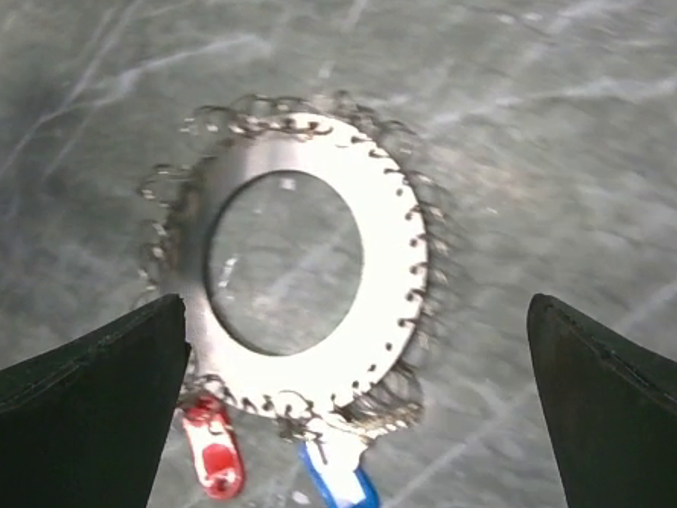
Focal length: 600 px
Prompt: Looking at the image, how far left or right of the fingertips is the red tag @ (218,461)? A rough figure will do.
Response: Left 7 centimetres

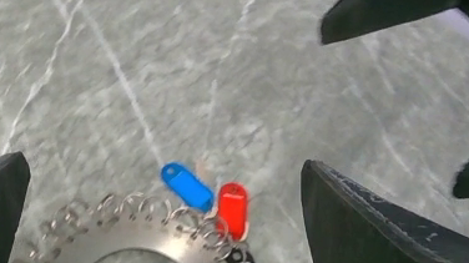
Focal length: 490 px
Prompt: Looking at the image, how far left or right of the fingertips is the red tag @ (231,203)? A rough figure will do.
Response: Right 4 centimetres

